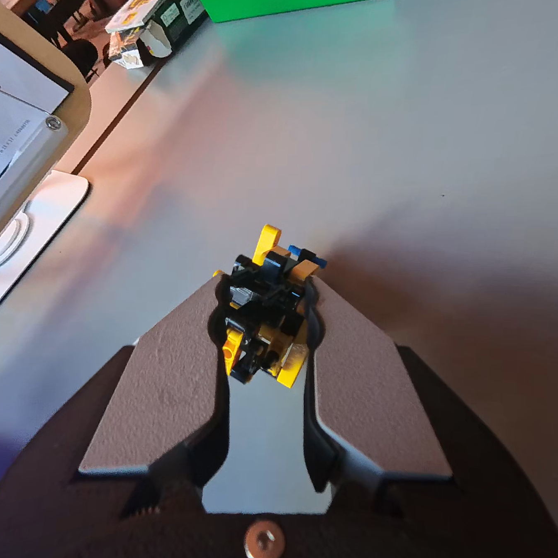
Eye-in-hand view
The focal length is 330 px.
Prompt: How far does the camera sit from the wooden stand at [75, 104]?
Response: 0.338 m.

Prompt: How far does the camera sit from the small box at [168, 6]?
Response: 0.466 m.

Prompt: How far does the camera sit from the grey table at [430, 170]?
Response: 0.215 m.

